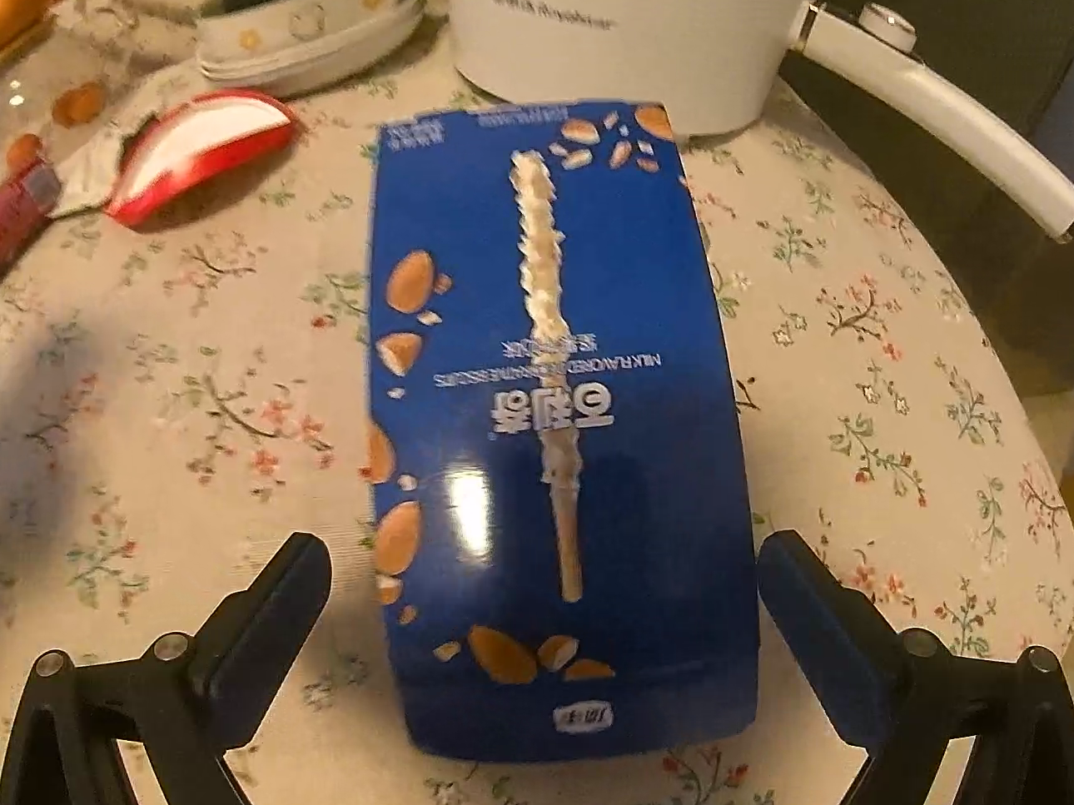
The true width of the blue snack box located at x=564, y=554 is 0.088 m.
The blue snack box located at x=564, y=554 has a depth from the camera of 0.111 m.
